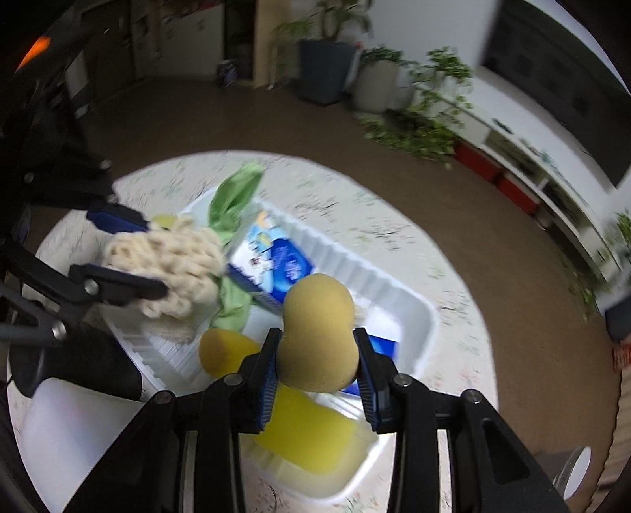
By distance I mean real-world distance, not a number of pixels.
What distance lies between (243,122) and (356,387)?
1.647m

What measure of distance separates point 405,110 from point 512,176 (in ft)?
2.879

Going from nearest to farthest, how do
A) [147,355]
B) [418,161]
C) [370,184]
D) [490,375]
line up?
1. [147,355]
2. [490,375]
3. [370,184]
4. [418,161]

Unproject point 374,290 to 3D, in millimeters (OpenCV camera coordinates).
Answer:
(54, 15, 223)

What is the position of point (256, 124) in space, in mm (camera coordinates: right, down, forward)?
(-377, -948, 1291)

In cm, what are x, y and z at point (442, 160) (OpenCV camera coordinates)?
(81.8, -73.9, 129.0)

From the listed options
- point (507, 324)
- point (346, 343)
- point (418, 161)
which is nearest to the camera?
point (346, 343)

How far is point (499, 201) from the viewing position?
118.5 centimetres

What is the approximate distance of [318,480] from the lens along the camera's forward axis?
0.132 meters

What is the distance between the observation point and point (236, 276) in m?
0.168

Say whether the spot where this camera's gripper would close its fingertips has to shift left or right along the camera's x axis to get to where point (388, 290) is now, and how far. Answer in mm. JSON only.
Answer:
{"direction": "right", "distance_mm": 65}

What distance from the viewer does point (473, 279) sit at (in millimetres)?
844

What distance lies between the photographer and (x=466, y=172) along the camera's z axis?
1.275 metres

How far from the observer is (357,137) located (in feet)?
4.203

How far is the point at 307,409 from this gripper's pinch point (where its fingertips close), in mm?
63

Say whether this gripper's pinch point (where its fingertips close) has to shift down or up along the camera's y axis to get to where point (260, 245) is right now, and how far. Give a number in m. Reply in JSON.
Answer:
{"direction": "up", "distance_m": 0.057}

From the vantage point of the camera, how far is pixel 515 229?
1.070 meters

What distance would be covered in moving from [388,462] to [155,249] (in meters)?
0.236

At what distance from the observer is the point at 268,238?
17.9 cm

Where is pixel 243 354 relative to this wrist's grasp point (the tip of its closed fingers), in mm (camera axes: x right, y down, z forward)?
(-52, 20, 29)

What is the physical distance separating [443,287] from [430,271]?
24 millimetres

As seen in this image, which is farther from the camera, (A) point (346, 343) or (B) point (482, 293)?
(B) point (482, 293)

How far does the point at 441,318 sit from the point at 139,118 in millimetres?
2584

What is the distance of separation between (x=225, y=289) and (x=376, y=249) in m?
0.167

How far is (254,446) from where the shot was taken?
14.1cm

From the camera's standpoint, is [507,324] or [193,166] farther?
[507,324]
